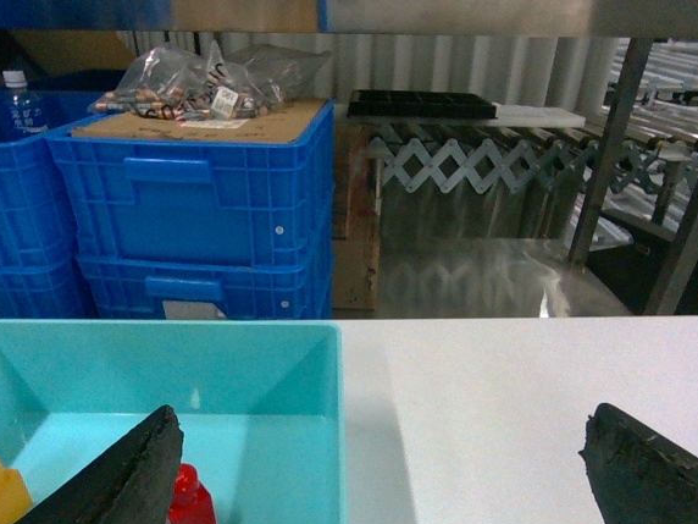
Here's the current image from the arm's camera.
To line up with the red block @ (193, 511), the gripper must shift left.
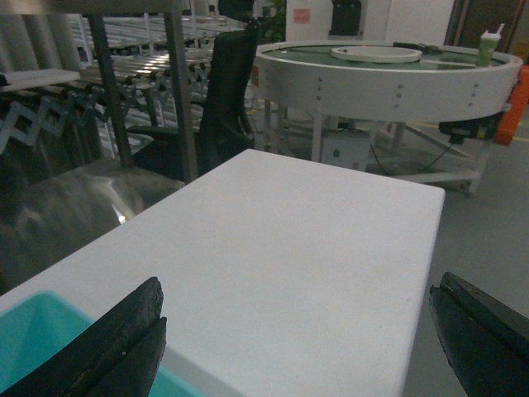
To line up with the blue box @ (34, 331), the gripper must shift left.
